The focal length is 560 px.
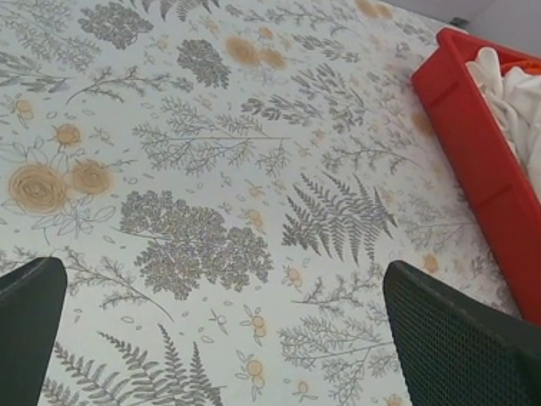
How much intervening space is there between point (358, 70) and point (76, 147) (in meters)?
0.400

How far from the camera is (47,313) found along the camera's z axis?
0.135 meters

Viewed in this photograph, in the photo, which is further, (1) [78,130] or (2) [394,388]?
(2) [394,388]

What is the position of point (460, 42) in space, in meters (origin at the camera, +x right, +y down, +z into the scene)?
(0.236, -0.201, 0.721)

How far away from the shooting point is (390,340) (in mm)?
494

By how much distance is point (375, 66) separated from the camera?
0.730 meters

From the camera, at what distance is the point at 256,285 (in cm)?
44.3

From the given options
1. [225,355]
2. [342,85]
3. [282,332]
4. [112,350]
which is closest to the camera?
[112,350]

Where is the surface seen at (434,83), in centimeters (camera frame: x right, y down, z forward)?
(20.4, -14.9, 71.9)

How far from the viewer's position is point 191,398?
365 millimetres

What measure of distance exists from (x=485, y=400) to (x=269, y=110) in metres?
0.487

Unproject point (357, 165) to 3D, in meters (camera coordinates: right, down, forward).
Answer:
(0.090, -0.040, 0.597)

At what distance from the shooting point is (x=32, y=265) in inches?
5.15

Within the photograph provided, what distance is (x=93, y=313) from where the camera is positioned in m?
0.356

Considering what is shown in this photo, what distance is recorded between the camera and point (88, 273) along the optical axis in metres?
0.367

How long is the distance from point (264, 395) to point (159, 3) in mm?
384

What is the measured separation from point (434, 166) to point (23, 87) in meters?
0.470

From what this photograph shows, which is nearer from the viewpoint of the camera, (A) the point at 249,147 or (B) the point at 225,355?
(B) the point at 225,355

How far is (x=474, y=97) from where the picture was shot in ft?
2.169

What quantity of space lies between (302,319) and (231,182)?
13.0cm

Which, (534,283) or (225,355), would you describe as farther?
(534,283)

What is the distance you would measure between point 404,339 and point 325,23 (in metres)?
0.636

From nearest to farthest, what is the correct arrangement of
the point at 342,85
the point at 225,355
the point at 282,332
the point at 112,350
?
the point at 112,350
the point at 225,355
the point at 282,332
the point at 342,85
